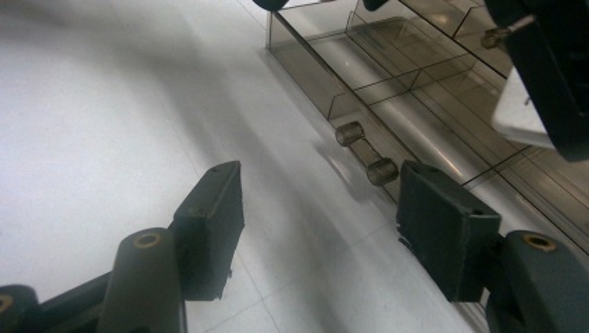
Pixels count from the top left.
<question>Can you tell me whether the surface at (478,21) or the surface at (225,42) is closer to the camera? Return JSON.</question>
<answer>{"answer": "surface at (478,21)"}</answer>
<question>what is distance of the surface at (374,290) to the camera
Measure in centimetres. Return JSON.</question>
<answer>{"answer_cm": 12.1}</answer>
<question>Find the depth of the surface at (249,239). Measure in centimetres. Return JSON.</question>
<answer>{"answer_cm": 12.7}</answer>
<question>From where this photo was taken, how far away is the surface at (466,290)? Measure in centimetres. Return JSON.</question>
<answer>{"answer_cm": 6.8}</answer>
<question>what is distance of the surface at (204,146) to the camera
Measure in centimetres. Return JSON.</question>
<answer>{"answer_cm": 15.3}</answer>
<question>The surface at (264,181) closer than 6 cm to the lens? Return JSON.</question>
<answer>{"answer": false}</answer>
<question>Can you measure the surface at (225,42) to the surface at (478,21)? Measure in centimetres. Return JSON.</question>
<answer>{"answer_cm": 15.4}</answer>
